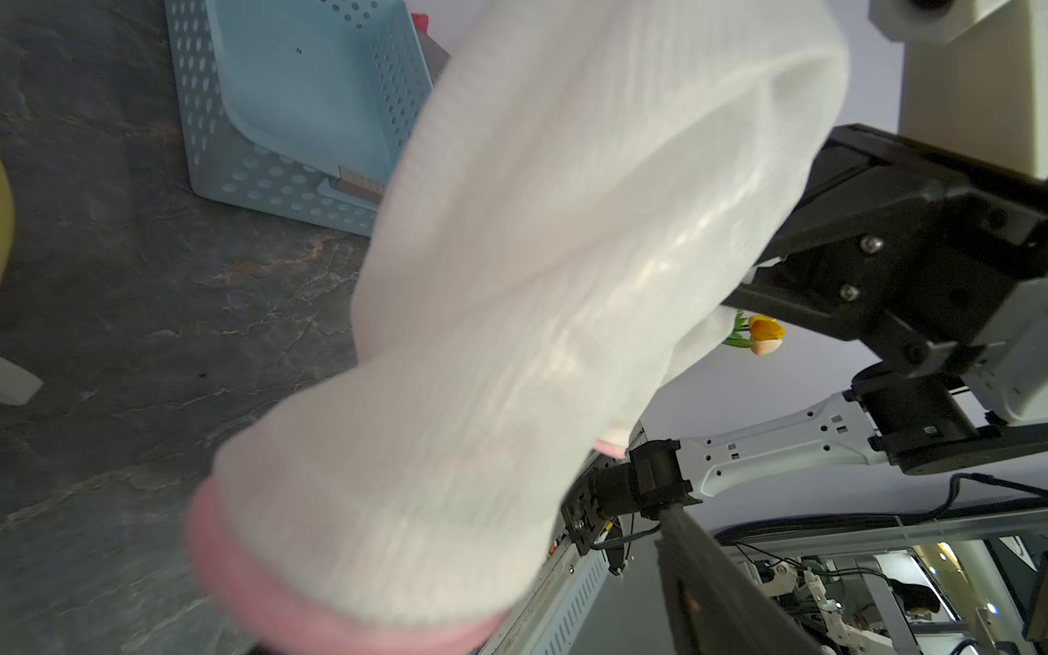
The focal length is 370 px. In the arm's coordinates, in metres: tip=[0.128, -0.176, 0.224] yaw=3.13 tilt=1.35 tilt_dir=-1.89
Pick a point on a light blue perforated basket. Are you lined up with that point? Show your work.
Light blue perforated basket: at (303, 83)
Spot straight below the gripper: (203, 604)
Offset right in the image: about -0.119 m (measured in the arm's xy plane; from this camera angle, the point appears right of the landing spot)
Offset up in the image: about 0.384 m
Image right, in the arm's axes = (cos(yaw), sin(yaw)) = (cos(3.13), sin(3.13)) = (-1.000, 0.012)
Image up, in the arm's axes = (-sin(yaw), cos(yaw)) = (-0.012, -1.000)
Move = offset right * image right + offset up * image up = -0.119 * (-1.000, 0.012) + 0.384 * (-0.012, -1.000) = (0.114, -0.385) m
New position = tip + move = (0.128, -0.176) + (0.114, -0.385) = (0.242, -0.561) m
Distance to move = sqrt(0.114^2 + (-0.385)^2) = 0.402 m
Lined up (within 0.02 m)? 0.402 >= 0.02, so no
